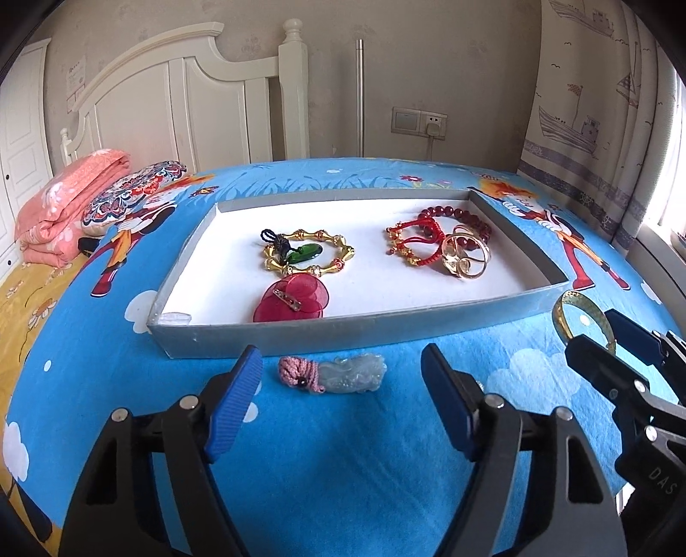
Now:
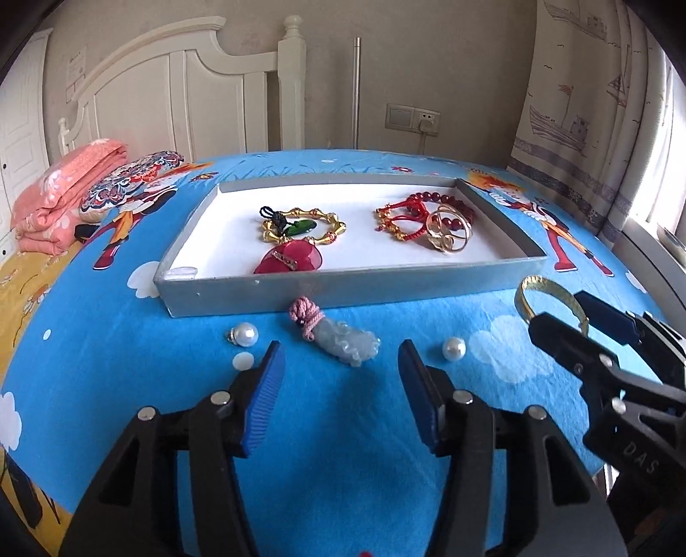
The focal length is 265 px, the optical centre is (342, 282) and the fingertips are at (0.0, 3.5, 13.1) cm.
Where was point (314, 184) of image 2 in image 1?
[319, 202]
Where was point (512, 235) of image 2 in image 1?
[530, 253]
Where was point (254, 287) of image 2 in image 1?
[253, 335]
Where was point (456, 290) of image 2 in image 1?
[474, 323]
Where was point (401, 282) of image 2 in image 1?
[415, 319]
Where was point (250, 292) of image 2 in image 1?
[250, 339]
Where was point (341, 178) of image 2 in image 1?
[347, 194]
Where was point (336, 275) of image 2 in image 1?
[343, 321]
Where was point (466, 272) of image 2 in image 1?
[486, 308]
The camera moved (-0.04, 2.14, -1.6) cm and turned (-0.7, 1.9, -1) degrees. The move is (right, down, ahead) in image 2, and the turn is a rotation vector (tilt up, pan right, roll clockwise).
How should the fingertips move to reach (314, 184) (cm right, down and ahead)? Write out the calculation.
In image 1: (319, 202)
Lens distortion: too large to triangulate
Depth ≈ 27.7 cm
Right of the camera ≈ -3.0 cm
Down from the camera ≈ -10.7 cm
From the fingertips = (right, down, depth) - fingertips = (-3.0, -10.7, 27.7) - (0.0, 3.5, 13.1) = (-3.0, -14.2, 14.6) cm
If I closed now, would that point be between the fingertips? no
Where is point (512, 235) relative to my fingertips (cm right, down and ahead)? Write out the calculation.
In image 1: (530, 253)
Lens distortion: too large to triangulate
Depth ≈ 21.2 cm
Right of the camera ≈ 16.3 cm
Down from the camera ≈ -4.5 cm
From the fingertips = (right, down, depth) - fingertips = (16.3, -4.5, 21.2) - (0.0, 3.5, 13.1) = (16.3, -8.0, 8.1) cm
If I closed now, would that point be between the fingertips? no
